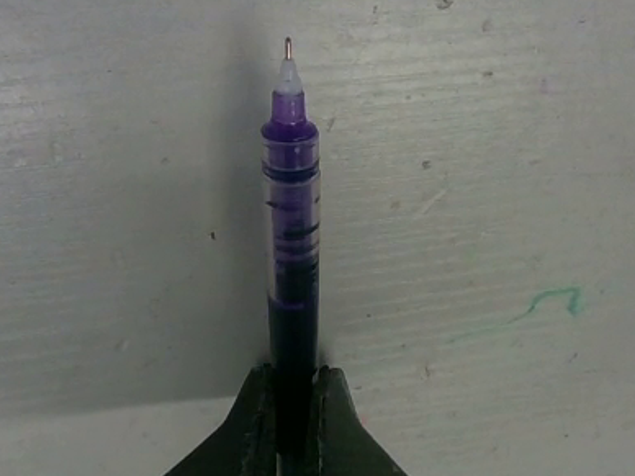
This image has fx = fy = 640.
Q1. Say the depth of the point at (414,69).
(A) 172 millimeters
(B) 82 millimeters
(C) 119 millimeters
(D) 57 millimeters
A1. C

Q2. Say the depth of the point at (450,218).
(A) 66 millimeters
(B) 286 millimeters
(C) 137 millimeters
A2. C

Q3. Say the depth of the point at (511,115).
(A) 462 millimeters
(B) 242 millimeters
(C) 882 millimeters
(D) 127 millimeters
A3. D

